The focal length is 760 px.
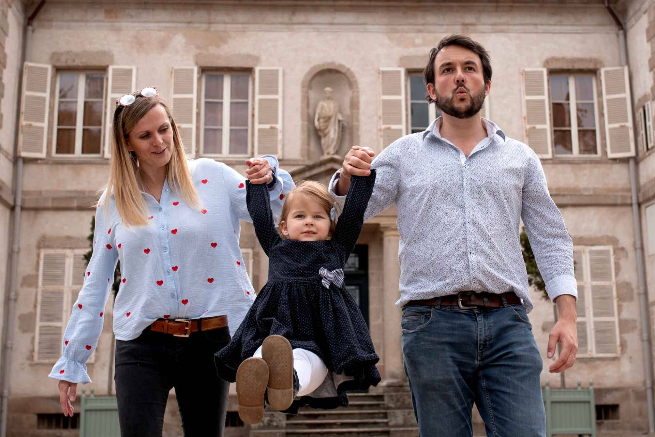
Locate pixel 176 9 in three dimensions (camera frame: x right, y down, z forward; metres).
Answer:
(-2.71, -3.74, 13.64)

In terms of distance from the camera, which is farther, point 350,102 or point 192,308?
point 350,102

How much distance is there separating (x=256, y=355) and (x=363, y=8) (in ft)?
39.2

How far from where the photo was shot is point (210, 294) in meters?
3.12

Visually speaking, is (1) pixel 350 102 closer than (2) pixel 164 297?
No

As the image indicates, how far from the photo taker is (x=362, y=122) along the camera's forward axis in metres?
13.3

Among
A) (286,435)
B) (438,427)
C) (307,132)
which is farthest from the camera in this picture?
(307,132)

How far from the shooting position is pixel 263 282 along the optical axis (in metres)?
12.6

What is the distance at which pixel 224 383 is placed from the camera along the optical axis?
3.13m

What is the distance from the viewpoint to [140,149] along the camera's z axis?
3.19 metres

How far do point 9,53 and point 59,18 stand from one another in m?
1.16

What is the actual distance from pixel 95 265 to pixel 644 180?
11626 mm

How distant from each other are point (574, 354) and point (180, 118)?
1111 cm

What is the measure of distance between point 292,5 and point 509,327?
38.4ft

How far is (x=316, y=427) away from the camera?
1126 cm

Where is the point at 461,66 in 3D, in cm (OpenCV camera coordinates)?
(53, -61, 304)

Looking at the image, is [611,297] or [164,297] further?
[611,297]

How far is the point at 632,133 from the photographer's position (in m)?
13.2

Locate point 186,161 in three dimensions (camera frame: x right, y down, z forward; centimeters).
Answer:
(-61, -25, 329)

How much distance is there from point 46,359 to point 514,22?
9.97m

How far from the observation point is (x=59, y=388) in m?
3.22

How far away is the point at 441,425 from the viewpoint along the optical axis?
2787 millimetres

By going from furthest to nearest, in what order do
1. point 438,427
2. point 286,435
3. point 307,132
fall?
1. point 307,132
2. point 286,435
3. point 438,427
